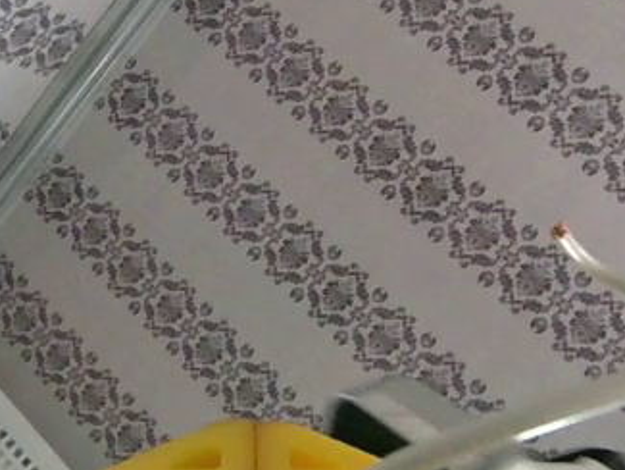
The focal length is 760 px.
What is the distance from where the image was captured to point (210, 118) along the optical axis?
0.771 m

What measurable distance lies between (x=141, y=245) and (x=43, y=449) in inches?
9.53

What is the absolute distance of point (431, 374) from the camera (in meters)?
0.723

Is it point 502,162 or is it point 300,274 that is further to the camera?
point 300,274

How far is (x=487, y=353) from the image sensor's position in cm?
70.9

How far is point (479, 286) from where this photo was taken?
709 mm

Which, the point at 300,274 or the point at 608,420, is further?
the point at 300,274

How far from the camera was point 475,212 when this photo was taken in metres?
0.708

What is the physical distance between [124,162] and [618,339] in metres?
0.507

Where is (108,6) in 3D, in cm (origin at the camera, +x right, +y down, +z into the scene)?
(-21.3, -23.8, 76.3)

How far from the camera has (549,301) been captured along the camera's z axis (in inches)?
27.35

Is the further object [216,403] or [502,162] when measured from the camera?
[216,403]

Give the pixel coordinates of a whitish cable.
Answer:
(570, 413)

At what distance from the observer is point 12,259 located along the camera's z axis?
2.736 feet

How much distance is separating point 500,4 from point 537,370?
13.05 inches

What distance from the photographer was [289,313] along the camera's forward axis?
0.756 meters

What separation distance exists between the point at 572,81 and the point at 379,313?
272mm

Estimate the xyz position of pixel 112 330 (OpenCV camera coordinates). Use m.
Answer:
(-0.215, 0.102, 0.805)
